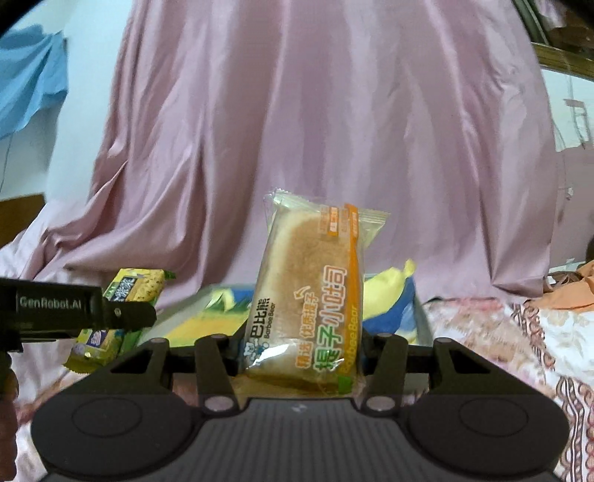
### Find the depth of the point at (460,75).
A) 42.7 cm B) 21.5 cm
A) 42.7 cm

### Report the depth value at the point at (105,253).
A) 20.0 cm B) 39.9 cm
B) 39.9 cm

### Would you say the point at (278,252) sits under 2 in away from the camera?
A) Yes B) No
B) No

